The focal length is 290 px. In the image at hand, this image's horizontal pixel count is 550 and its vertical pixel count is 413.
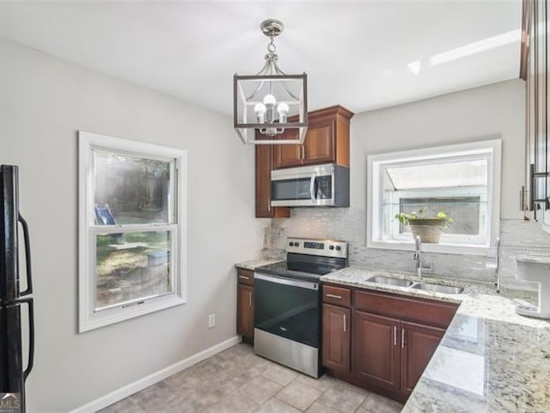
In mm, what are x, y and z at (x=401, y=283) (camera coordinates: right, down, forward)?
(1145, 699, 2677)

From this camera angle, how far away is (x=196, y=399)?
231 cm

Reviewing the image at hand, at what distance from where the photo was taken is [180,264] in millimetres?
2752

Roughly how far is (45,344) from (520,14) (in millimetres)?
3397

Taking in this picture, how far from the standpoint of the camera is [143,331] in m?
2.46

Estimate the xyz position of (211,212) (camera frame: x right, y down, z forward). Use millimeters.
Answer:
(-670, 67, 3065)

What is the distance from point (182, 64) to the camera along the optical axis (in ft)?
6.86

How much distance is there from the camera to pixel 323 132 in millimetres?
3039

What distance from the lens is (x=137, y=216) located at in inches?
99.0

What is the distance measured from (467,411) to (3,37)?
9.43 ft

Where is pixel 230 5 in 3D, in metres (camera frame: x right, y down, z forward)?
(-0.22, -1.02, 1.48)

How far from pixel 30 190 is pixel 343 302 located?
2.44m

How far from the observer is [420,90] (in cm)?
254

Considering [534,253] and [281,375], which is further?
[281,375]

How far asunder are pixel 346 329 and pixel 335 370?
42cm

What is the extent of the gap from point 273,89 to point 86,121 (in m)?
1.48

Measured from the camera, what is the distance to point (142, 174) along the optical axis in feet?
8.38

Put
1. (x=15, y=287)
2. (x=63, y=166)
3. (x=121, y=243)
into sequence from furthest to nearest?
(x=121, y=243)
(x=63, y=166)
(x=15, y=287)

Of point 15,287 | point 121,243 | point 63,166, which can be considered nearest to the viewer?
point 15,287

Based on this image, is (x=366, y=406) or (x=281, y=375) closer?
(x=366, y=406)

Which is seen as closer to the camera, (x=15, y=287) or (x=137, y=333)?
(x=15, y=287)

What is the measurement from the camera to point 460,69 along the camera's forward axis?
7.09ft

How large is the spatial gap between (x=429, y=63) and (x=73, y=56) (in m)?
2.47
